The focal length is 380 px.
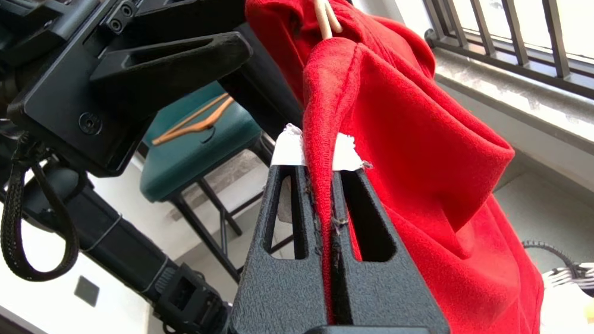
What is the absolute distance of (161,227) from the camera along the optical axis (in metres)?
1.871

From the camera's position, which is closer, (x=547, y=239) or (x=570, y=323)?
(x=570, y=323)

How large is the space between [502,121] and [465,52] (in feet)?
0.951

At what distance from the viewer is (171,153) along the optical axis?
4.182 ft

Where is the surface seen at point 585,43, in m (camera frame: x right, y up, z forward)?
(0.650, 0.280, 0.878)

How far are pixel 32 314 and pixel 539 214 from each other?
1487mm

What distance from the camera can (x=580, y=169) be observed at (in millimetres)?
937

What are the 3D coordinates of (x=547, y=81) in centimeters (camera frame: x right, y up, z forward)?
(63.1, 21.8, 98.3)

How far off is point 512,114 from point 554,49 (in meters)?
0.198

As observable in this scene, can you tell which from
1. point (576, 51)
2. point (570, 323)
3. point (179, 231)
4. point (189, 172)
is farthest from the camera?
point (179, 231)

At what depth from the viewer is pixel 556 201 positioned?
108.0 cm

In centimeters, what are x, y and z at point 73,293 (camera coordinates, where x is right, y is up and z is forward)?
(-76.0, -43.1, 127.8)

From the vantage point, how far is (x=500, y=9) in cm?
108.8

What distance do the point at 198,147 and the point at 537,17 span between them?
3.203 feet

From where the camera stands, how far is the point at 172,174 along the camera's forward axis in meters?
1.178

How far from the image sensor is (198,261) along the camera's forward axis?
5.870ft

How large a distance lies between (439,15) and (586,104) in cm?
64.1

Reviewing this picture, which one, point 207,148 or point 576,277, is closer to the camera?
point 576,277

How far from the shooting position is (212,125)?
121.6 cm

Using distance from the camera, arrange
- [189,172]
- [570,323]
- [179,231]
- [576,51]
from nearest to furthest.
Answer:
1. [570,323]
2. [576,51]
3. [189,172]
4. [179,231]

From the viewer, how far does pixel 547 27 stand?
91.6cm

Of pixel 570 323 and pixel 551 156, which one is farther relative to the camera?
pixel 551 156

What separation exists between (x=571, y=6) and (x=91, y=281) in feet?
5.412
